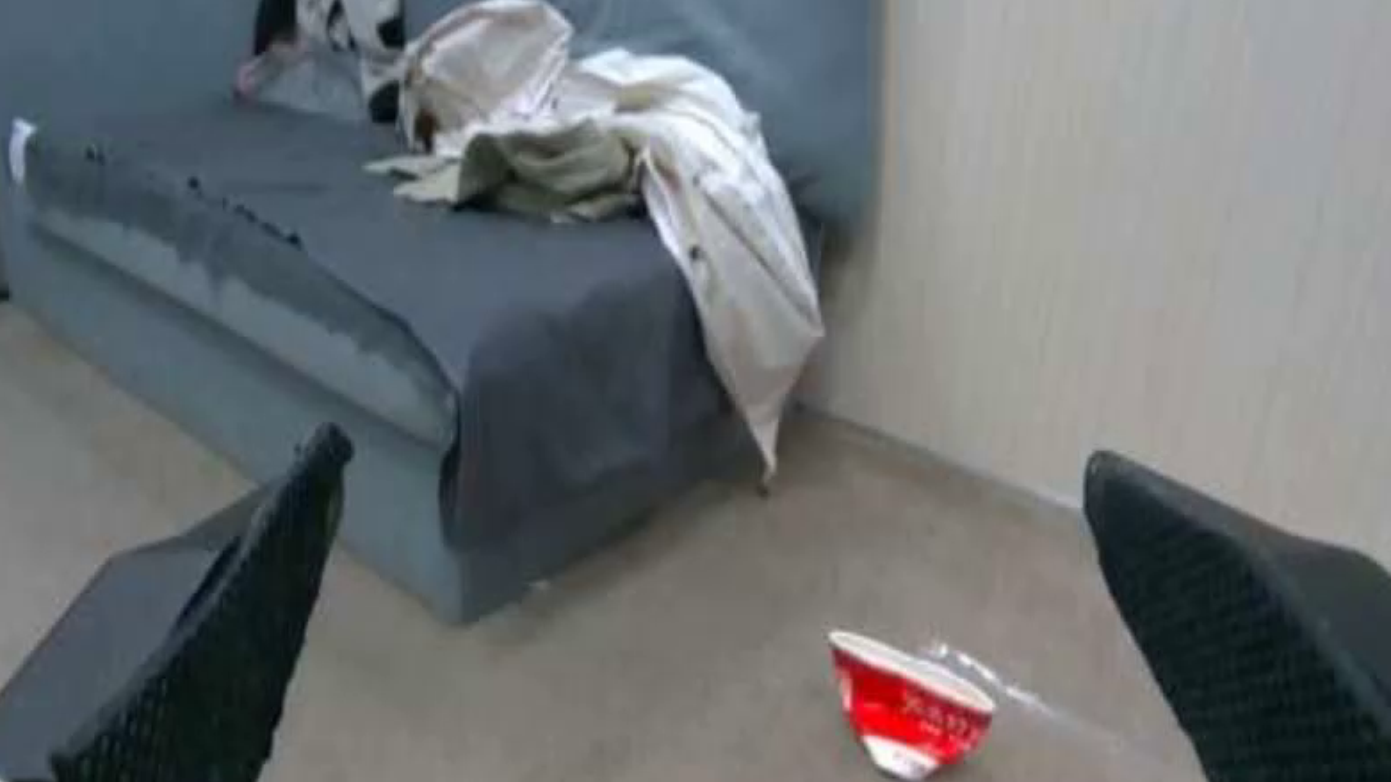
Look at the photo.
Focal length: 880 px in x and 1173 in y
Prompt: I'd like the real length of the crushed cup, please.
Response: 13.2 centimetres

